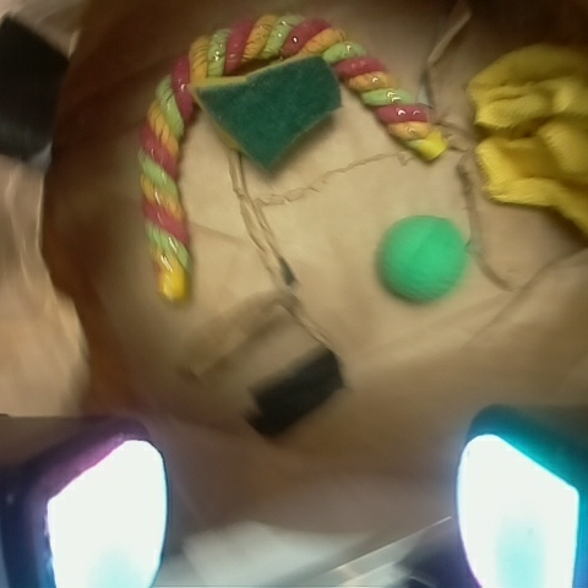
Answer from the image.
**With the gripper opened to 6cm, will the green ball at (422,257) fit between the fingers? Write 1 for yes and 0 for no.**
1

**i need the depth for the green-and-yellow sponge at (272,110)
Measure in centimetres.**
About 17cm

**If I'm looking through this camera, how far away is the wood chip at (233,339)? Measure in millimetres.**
About 186mm

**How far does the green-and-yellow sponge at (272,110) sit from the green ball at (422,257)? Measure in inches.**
About 4in

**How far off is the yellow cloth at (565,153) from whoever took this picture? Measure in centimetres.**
About 17cm

